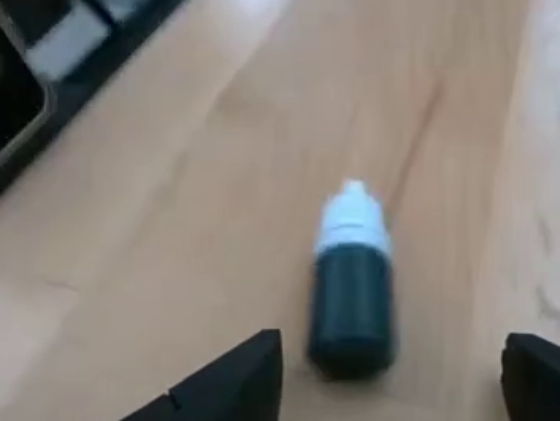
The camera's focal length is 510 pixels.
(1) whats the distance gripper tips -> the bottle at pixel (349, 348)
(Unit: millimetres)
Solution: 13
